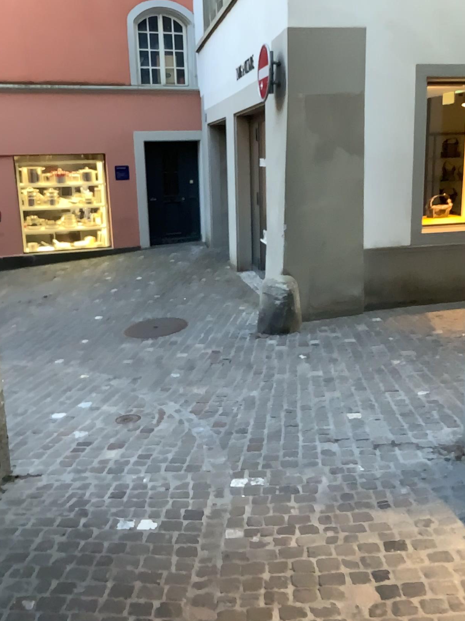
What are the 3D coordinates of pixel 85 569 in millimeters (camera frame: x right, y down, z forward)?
(-570, 1004, 2432)

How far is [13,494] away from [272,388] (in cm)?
214

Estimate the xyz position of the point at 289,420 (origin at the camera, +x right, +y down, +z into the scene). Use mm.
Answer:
(380, 724, 4092)

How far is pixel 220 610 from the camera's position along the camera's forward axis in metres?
2.18

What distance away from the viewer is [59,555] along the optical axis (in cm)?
253

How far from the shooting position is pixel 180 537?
2.70 metres

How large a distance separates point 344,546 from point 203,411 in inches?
75.3

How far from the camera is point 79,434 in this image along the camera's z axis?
398 centimetres

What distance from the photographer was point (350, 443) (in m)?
3.67

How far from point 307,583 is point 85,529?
1.03 metres

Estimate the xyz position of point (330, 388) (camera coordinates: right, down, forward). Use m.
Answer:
(0.73, 0.58, 4.62)

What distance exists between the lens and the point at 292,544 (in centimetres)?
262

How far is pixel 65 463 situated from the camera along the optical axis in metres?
3.53

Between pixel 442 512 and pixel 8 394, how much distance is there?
10.9ft

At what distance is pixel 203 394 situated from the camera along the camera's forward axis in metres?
4.67

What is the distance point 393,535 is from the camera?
2.63 m
